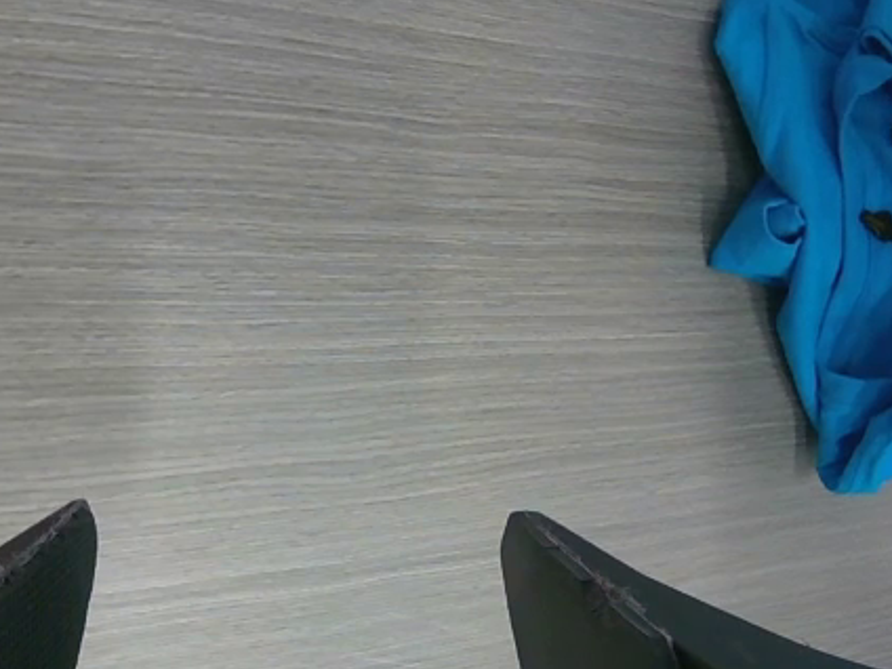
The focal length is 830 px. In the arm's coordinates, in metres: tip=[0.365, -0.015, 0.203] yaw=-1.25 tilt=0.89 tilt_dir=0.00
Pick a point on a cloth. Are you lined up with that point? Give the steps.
Cloth: at (842, 28)
Where the gripper would land if lowered vertically: (132, 446)
Offset right in the picture ≈ 0.357 m
Offset up in the picture ≈ 0.210 m
Picture right, in the arm's axes = (cos(yaw), sin(yaw)) = (cos(-1.25), sin(-1.25)) = (0.315, -0.949)
Picture up, in the arm's axes = (-sin(yaw), cos(yaw)) = (0.949, 0.315)
Move = offset right * picture right + offset up * picture up = 0.357 * (0.315, -0.949) + 0.210 * (0.949, 0.315) = (0.312, -0.273) m
New position = tip + move = (0.365, -0.015) + (0.312, -0.273) = (0.677, -0.288) m
Distance to move = sqrt(0.312^2 + (-0.273)^2) = 0.415 m
Lined up (within 0.02 m)? 0.415 >= 0.02, so no
